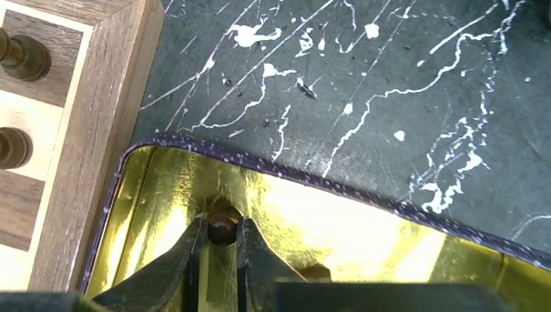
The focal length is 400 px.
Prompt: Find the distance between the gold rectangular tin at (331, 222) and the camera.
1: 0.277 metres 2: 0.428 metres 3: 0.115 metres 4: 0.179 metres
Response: 4

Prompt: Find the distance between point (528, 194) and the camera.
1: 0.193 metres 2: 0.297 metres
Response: 1

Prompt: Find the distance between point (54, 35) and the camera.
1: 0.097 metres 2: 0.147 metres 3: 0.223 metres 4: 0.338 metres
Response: 2

